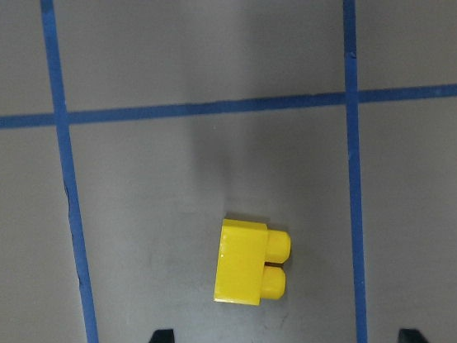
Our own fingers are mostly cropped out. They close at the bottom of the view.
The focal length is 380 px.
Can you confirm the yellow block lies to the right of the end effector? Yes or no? no
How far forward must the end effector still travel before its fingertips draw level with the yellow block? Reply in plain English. 13.7 cm ahead.
